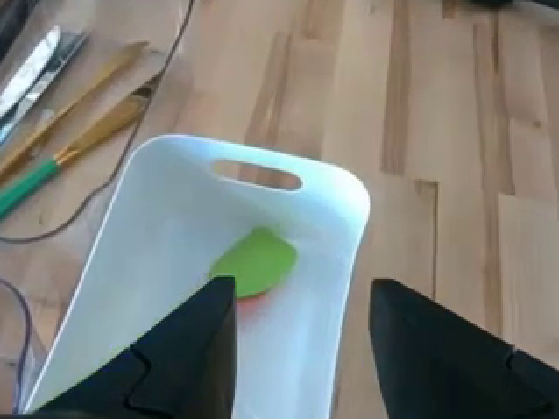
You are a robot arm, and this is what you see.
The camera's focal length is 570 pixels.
From this vantage point, how far off is the white rectangular dish at pixel (163, 267) in centimetres? Number only. 36.7
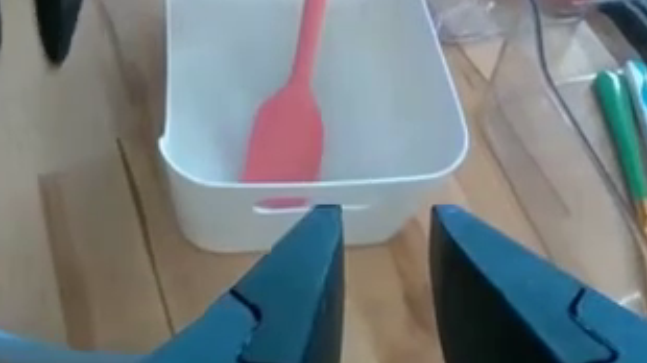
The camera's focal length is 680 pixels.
From this vantage point, how far off is the point at (280, 303) in centimetres? Number only. 7.3
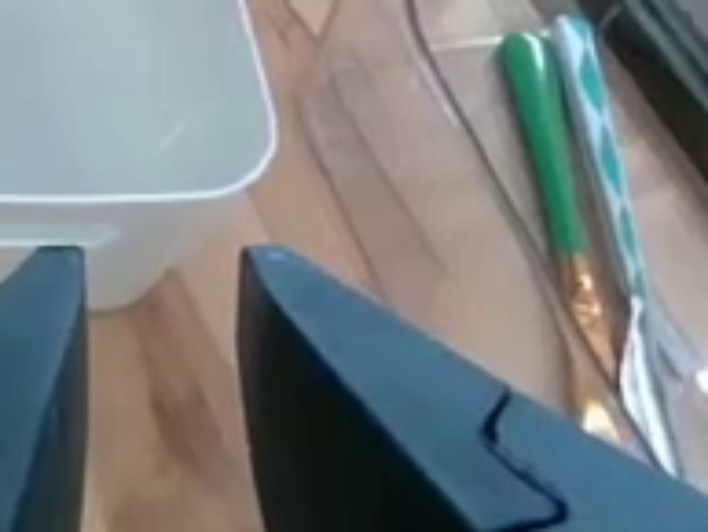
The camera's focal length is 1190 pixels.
From this vantage point, how far off is the point at (434, 9) in centimetres? Number only. 48.3
